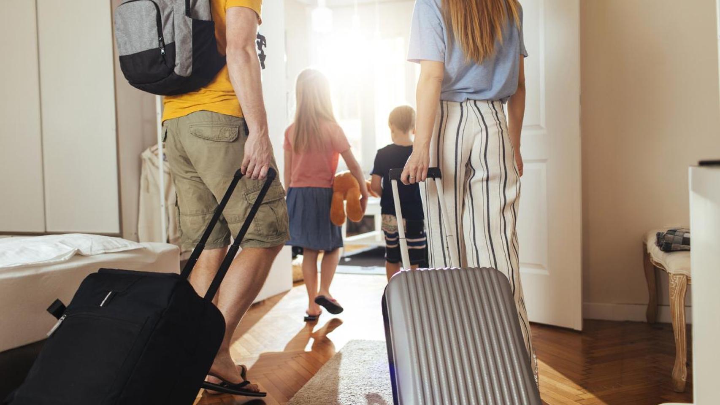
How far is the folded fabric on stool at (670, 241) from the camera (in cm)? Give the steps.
Edges: (655, 240), (690, 240)
Actual span across the view ~ 13.4 cm
Span in pixels = 690 - 655 = 35 px
Focal length ~ 560 px
Distance = focal length * actual span / span in pixels = 560 * 13.4 / 35 = 214.4 cm
